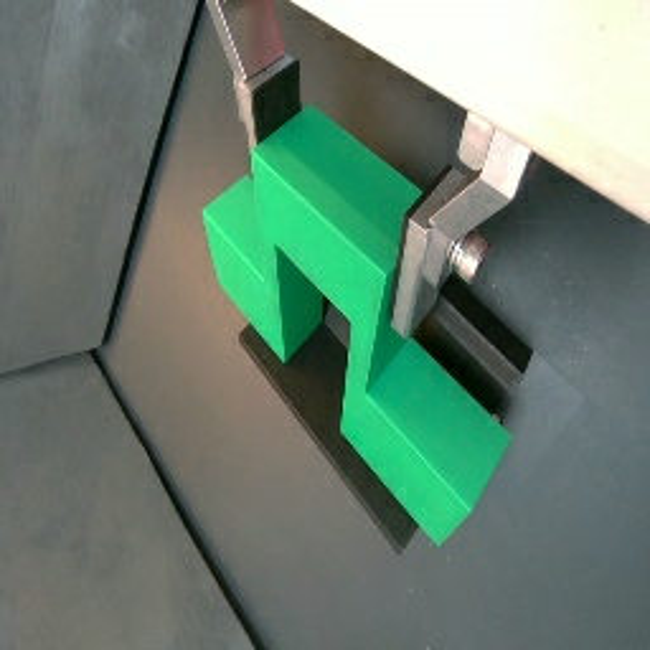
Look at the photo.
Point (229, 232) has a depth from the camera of 0.199 m.
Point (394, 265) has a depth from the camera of 0.120 m.
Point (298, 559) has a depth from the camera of 0.261 m.
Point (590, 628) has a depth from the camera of 0.175 m.
